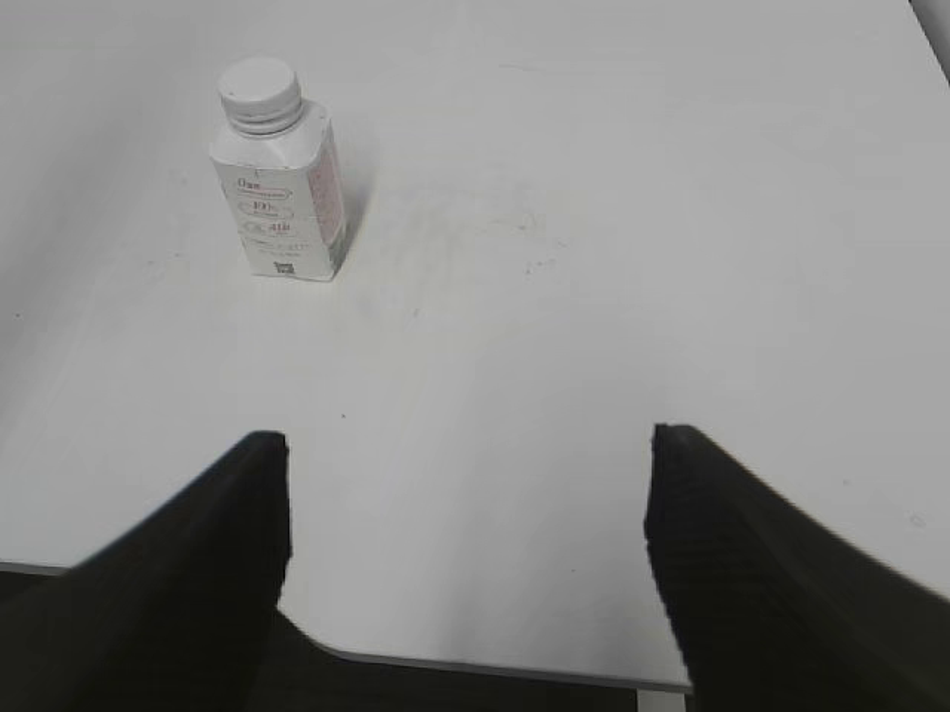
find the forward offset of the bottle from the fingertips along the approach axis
11.0 inches
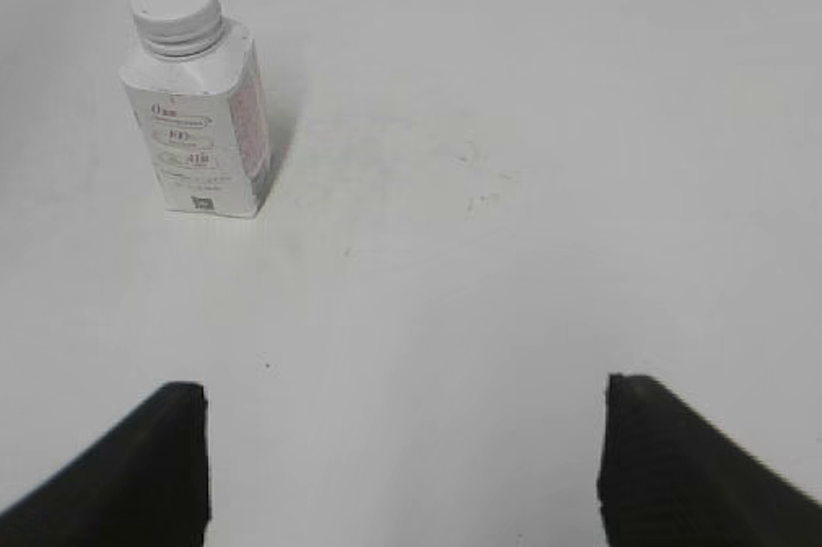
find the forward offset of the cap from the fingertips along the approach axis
10.7 inches
